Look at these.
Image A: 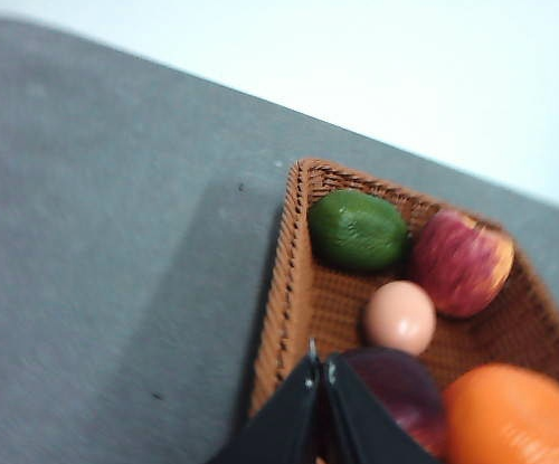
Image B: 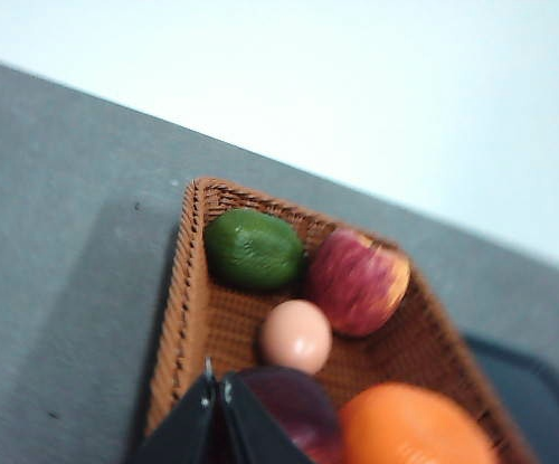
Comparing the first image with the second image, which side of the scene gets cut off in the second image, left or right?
left
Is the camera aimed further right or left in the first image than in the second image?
left
